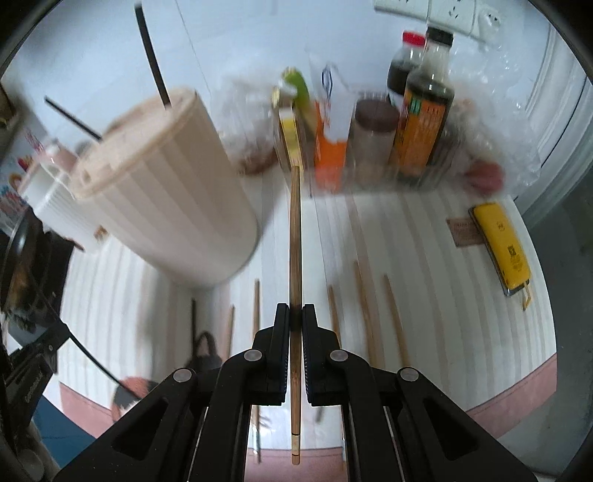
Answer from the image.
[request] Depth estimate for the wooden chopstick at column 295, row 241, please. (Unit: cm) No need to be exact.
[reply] 12 centimetres
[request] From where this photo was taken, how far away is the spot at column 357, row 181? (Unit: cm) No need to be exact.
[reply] 30 centimetres
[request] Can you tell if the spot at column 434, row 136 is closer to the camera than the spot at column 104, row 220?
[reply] Nope
